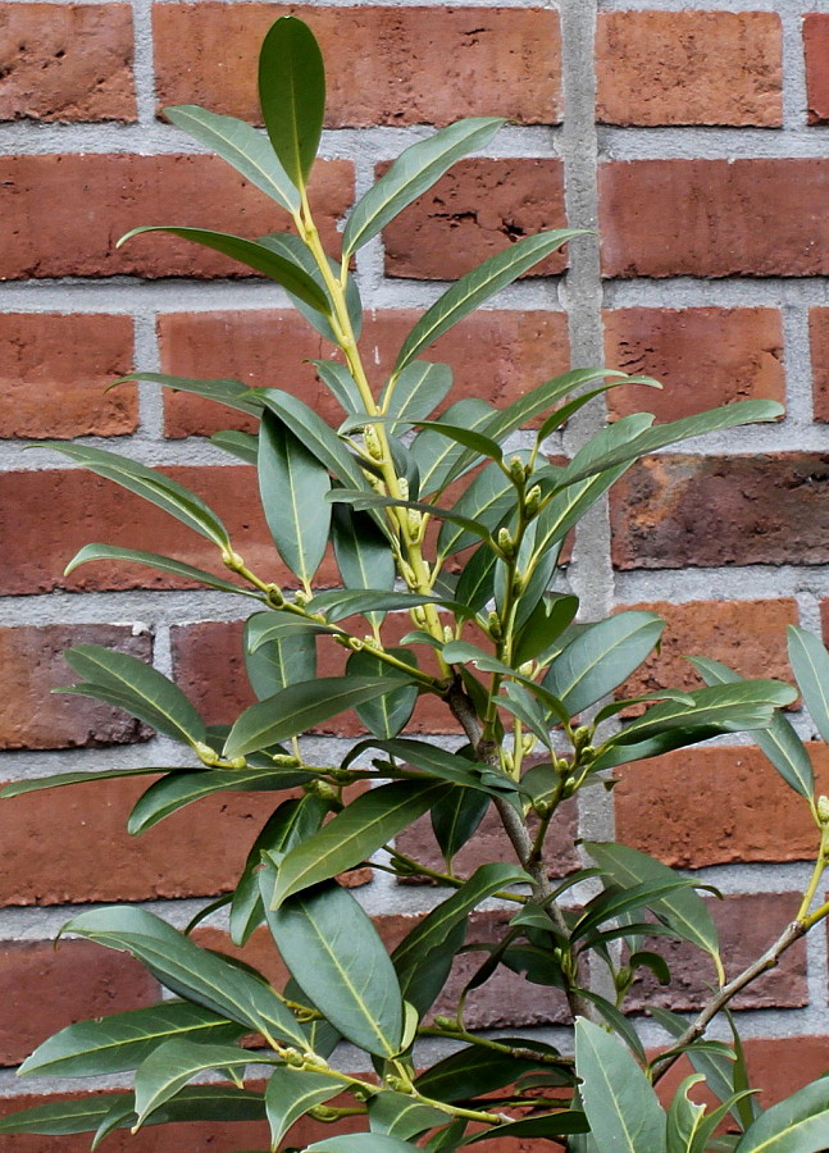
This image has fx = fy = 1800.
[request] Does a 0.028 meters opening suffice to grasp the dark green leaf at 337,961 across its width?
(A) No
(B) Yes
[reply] (A) No
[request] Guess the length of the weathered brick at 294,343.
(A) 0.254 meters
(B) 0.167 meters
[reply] (A) 0.254 meters
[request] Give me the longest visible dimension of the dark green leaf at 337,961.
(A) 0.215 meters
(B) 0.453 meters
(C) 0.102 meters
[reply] (C) 0.102 meters
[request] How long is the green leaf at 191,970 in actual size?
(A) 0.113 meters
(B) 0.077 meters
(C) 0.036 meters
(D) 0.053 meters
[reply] (A) 0.113 meters
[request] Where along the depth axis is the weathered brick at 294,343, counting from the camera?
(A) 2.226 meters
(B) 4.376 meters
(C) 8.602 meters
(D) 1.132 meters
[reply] (D) 1.132 meters
